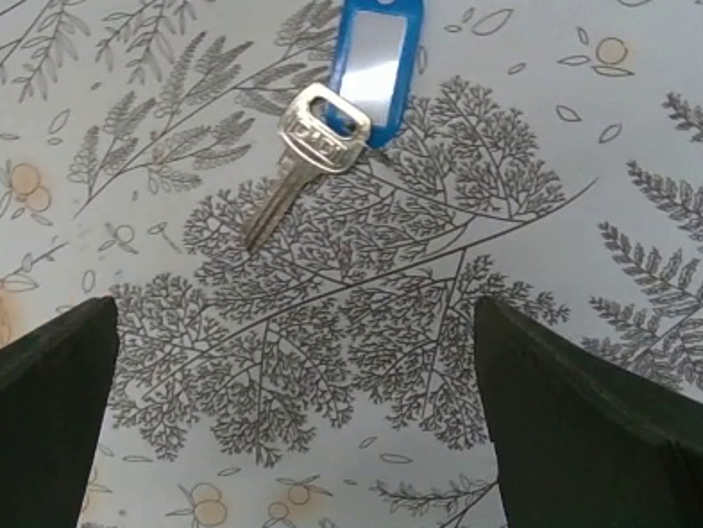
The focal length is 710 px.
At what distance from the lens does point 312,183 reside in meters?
0.202

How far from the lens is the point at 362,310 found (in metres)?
0.208

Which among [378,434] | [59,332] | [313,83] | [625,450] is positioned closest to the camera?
[625,450]

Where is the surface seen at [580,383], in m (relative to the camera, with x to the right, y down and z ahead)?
(0.031, 0.016, 0.099)

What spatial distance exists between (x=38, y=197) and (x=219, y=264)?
6.1 cm

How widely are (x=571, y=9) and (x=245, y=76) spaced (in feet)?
0.295

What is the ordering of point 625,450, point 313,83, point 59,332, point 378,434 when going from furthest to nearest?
point 378,434, point 313,83, point 59,332, point 625,450

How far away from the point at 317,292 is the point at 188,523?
89 millimetres

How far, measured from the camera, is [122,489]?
0.748ft

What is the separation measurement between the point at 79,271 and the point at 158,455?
0.064 m

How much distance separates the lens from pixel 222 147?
0.203 m

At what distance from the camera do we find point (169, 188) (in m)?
0.207

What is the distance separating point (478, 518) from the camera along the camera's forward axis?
21.7 cm

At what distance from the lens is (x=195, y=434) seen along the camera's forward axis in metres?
0.221

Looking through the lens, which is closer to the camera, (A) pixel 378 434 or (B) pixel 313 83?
(B) pixel 313 83

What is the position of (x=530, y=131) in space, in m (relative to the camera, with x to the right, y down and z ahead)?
(0.048, -0.036, 0.193)

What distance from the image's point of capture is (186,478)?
225 millimetres

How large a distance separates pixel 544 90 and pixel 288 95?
2.76 inches

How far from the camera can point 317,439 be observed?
0.713 feet

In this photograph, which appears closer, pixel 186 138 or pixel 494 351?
pixel 494 351

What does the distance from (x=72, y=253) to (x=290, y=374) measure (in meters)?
0.078

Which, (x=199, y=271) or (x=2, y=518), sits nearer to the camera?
(x=2, y=518)

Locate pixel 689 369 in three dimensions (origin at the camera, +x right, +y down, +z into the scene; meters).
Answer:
(0.093, 0.029, 0.202)
